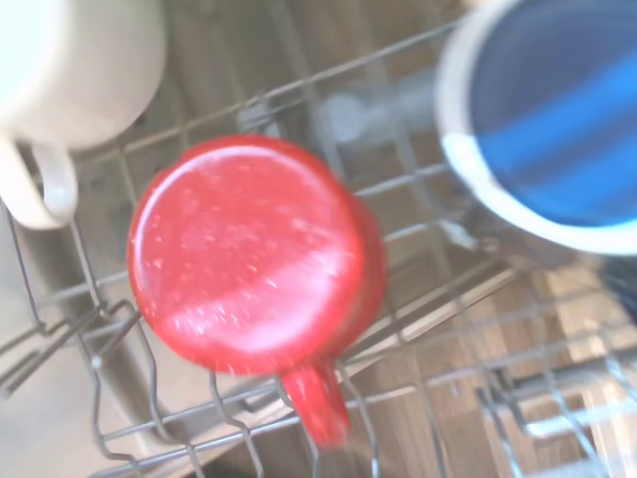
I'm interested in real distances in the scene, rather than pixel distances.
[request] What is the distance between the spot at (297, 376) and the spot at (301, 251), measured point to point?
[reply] 4.3 cm
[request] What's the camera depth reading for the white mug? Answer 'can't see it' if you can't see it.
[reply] 23.2 cm
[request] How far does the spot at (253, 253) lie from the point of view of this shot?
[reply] 21.5 cm
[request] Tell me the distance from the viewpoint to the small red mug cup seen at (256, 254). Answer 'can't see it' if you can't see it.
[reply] 21.4 cm
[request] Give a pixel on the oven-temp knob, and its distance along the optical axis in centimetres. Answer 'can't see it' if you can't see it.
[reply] can't see it
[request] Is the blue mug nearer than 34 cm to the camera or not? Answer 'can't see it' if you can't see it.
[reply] Yes
